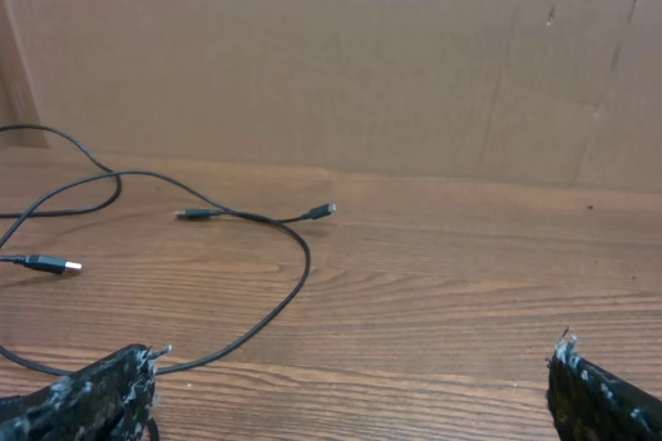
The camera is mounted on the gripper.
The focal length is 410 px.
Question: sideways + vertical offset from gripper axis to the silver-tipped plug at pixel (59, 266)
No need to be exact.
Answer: left 26 centimeters, down 12 centimeters

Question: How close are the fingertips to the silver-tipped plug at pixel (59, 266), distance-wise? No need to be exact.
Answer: about 37 centimeters

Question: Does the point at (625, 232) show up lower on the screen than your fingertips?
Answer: no

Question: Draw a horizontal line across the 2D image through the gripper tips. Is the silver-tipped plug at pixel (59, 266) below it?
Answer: no

